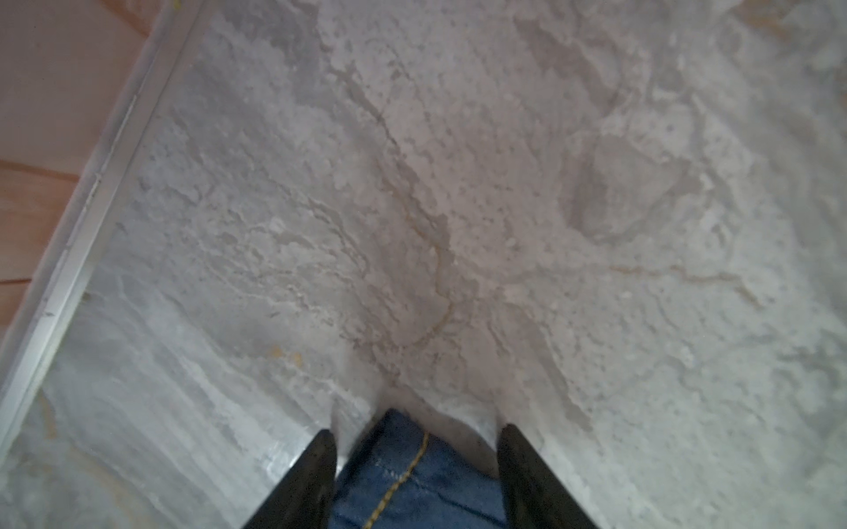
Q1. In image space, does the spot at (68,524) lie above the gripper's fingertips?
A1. No.

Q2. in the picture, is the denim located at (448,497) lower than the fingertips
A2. Yes.

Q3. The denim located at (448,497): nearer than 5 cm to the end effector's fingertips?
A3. Yes.

